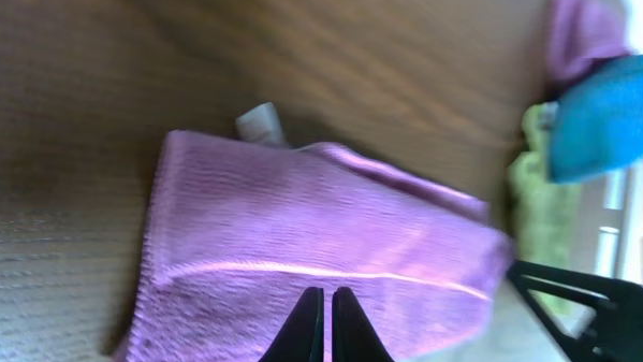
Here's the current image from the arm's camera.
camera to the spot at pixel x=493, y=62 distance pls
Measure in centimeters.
about 31.5 cm

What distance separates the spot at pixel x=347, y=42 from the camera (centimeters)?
about 19.6 cm

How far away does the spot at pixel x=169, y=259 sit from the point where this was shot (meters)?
about 0.139 m

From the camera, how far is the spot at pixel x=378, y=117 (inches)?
about 8.7 in

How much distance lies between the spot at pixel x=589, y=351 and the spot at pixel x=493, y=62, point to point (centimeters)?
about 23.8 cm

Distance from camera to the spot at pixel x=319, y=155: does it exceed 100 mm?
yes

